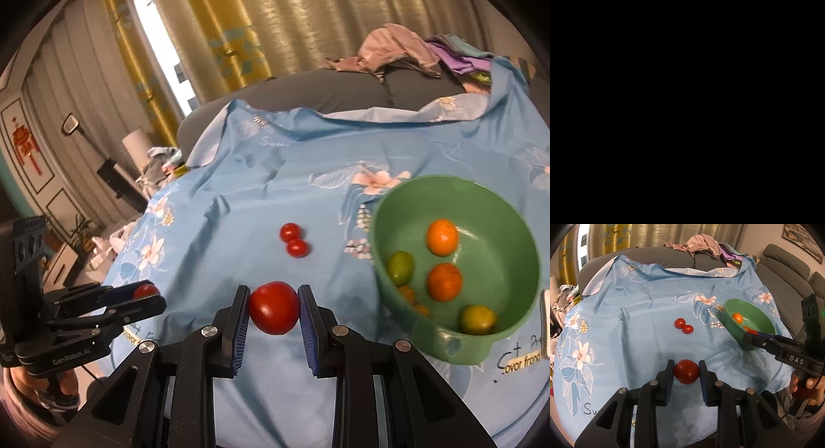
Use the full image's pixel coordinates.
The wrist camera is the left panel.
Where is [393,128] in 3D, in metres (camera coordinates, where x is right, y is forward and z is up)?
(0.332, 0.463, 0.298)

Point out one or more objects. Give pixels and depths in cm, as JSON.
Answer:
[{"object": "green bowl", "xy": [389, 206], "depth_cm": 20.8}]

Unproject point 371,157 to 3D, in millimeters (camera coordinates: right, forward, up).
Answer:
(206, 392, 167)

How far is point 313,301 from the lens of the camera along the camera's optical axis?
0.100 meters

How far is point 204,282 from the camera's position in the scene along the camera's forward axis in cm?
30.9

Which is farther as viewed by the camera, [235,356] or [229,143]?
[229,143]

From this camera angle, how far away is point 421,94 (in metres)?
0.387

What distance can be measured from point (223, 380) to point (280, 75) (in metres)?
1.162

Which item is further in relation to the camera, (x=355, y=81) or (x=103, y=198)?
(x=103, y=198)

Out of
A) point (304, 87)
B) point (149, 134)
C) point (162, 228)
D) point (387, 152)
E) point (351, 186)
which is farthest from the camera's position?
point (149, 134)

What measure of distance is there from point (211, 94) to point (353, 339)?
1186 millimetres

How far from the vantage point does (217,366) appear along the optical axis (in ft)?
0.212

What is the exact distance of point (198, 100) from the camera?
0.880 metres

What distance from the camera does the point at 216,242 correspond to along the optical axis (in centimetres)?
37.1

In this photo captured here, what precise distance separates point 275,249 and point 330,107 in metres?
0.466

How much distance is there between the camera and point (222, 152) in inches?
25.29

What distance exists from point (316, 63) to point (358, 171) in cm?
84.0

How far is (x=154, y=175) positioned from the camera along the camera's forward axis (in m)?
0.728
